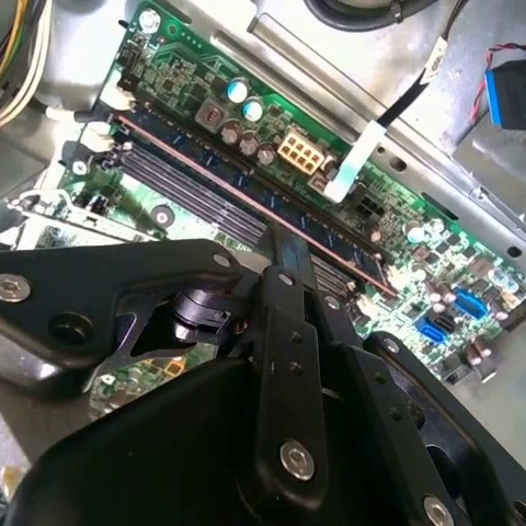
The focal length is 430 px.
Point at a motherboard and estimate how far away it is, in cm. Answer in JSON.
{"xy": [213, 158], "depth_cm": 17.9}
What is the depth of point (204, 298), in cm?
10.5
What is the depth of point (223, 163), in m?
0.180
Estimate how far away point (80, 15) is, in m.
0.179
